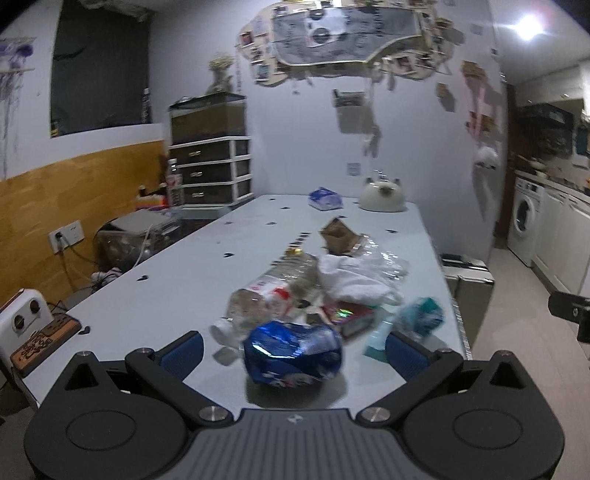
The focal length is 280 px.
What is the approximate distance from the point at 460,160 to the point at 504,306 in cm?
127.8

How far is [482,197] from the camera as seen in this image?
96.3 cm

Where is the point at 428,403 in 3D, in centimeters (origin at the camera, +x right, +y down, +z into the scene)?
(3.5, 3.5, 6.0)

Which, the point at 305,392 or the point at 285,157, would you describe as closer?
the point at 305,392

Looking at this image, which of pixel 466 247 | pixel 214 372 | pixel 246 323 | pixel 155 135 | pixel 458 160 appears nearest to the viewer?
pixel 214 372

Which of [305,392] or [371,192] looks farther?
[371,192]

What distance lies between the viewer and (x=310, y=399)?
28.0 cm

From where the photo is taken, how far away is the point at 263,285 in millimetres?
391

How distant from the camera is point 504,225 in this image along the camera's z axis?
100.98 inches

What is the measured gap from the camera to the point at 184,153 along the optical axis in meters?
1.065

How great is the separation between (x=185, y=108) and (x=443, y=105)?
111.0cm

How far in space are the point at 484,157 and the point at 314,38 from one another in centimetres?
86.9

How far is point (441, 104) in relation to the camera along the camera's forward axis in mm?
861

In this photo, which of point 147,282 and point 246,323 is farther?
point 147,282

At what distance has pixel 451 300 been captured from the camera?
435 mm

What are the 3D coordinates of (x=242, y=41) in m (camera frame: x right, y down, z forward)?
(-0.247, -1.091, 0.960)

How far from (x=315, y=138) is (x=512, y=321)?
5.584ft

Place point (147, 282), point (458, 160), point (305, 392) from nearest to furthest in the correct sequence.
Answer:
point (305, 392), point (147, 282), point (458, 160)

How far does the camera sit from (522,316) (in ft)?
4.694

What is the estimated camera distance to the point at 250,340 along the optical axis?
0.291m

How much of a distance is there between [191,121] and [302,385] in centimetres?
116.5

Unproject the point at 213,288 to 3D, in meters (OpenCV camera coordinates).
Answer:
(-0.154, 0.036, 0.513)

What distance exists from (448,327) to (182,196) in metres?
1.159
